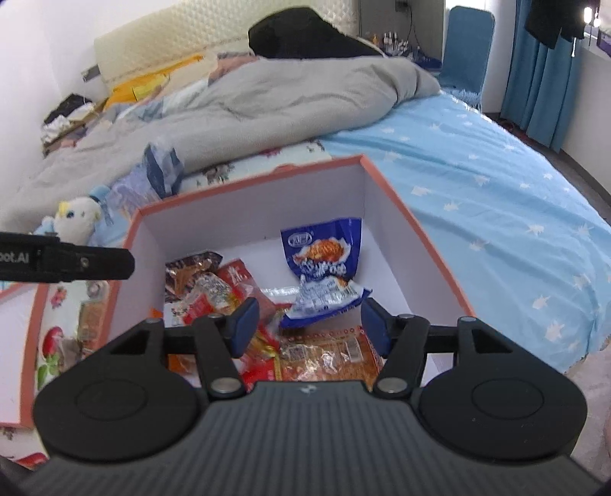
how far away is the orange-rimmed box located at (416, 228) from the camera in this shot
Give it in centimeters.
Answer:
26.9
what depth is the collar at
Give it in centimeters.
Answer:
Not in frame
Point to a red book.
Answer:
Not visible
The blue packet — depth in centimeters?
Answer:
36.2
